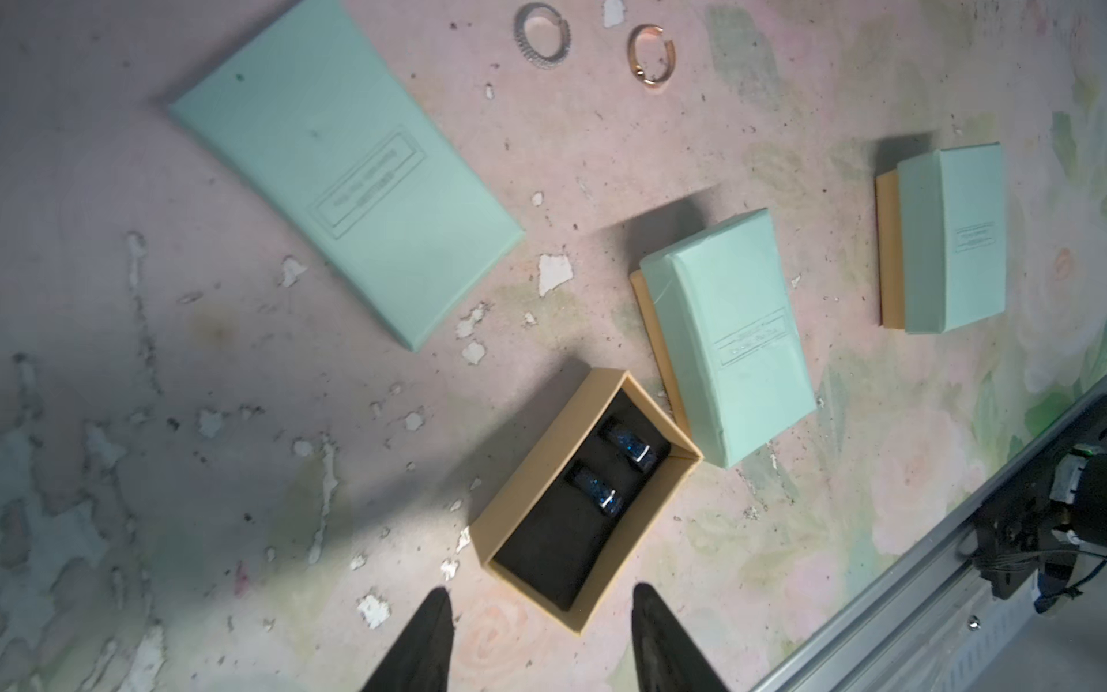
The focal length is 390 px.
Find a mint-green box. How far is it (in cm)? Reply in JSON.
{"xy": [716, 284], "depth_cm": 13.6}
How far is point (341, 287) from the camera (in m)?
0.122
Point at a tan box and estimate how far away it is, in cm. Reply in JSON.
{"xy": [548, 459], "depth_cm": 13.4}
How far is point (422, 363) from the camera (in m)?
0.132
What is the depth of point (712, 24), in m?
0.159
